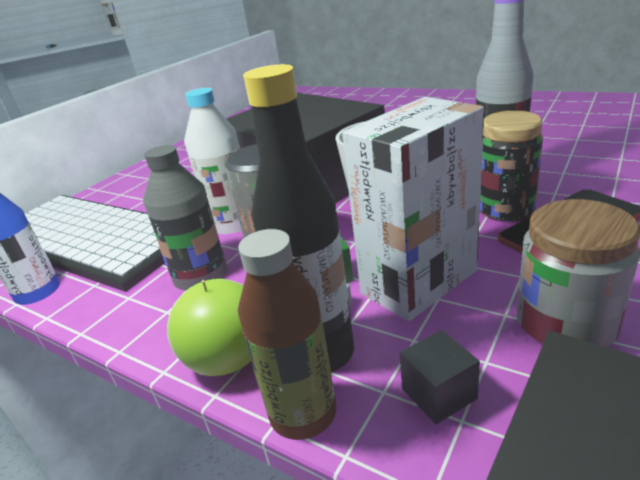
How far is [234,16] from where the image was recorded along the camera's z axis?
1.547 metres

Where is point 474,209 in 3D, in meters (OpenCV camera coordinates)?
(0.138, -0.027, 0.431)

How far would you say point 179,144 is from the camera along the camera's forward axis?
3.047 ft

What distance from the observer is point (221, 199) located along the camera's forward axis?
57.9 cm

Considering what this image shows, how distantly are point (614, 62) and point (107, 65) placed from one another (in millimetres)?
2304

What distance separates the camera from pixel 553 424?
11.50 inches

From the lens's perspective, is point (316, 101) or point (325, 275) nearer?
point (325, 275)

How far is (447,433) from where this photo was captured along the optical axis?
32.7 centimetres

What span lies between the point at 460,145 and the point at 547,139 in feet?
1.342

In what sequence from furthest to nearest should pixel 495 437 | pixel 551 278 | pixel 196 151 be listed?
pixel 196 151
pixel 551 278
pixel 495 437

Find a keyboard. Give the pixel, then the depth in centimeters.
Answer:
(97, 241), 59.9 centimeters

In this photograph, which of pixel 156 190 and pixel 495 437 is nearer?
pixel 495 437

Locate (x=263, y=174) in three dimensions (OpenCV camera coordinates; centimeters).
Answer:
(-3.7, -4.3, 31.4)

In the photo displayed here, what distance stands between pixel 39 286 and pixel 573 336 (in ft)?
1.714

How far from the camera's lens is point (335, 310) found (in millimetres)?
361

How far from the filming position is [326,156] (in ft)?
1.954

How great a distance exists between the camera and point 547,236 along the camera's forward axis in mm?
337

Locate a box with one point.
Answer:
(416,201)

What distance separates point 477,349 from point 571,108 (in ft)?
1.980
